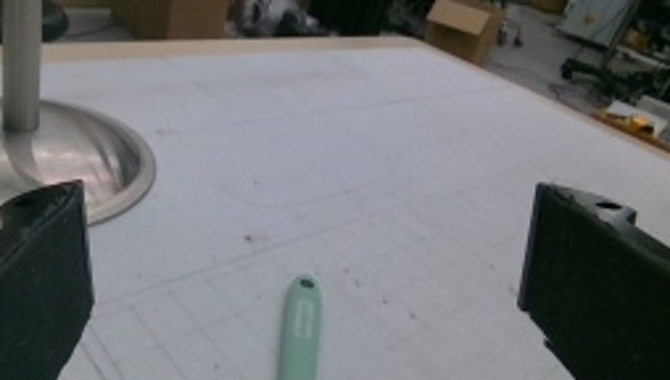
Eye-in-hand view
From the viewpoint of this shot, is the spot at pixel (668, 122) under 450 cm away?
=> yes
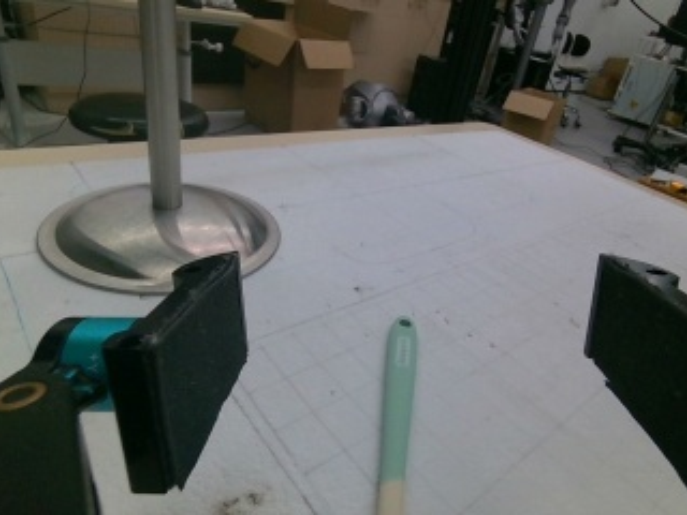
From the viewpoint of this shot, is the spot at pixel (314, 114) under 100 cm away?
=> no
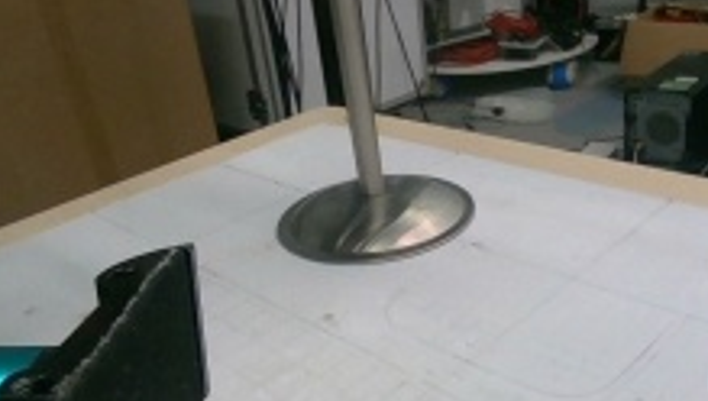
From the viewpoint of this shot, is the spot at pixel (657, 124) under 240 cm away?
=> yes
